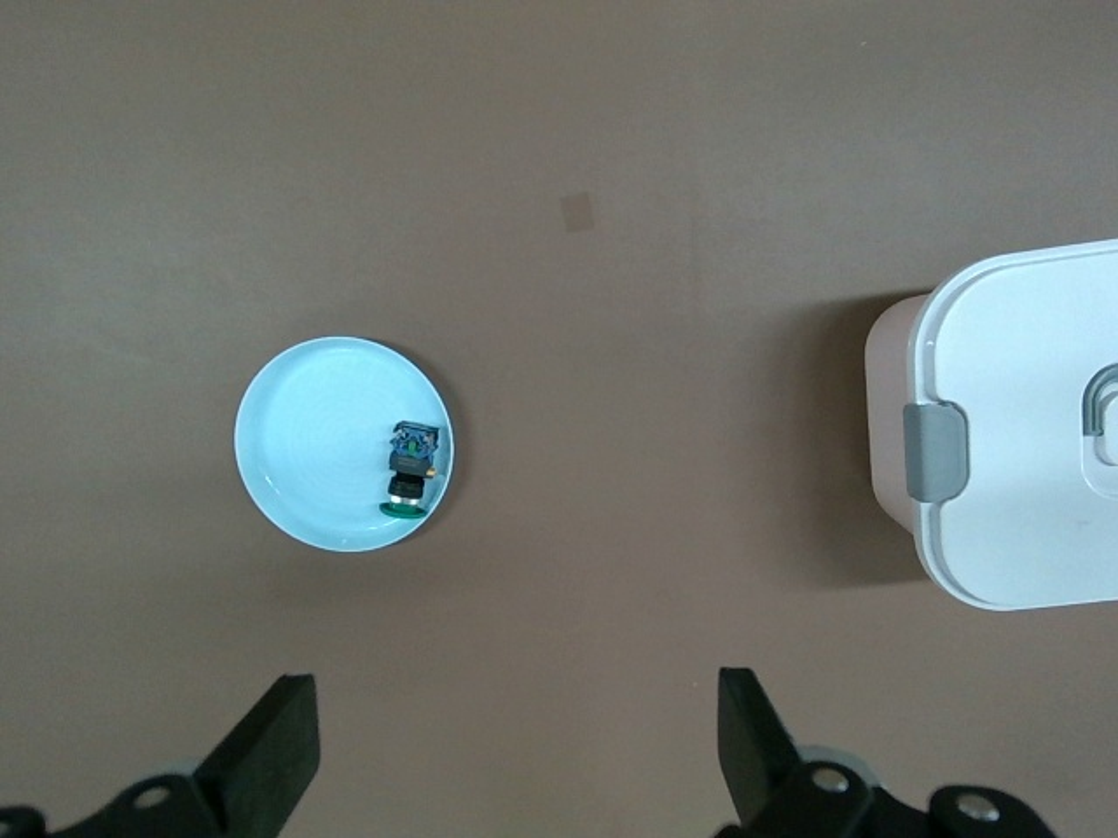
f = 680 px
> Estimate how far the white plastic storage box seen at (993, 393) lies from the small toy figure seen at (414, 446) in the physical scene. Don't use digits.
Four hundred seventeen millimetres.
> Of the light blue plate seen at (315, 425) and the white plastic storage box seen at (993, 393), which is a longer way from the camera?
The light blue plate.
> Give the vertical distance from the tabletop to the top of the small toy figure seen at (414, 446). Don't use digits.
Thirty-one millimetres.
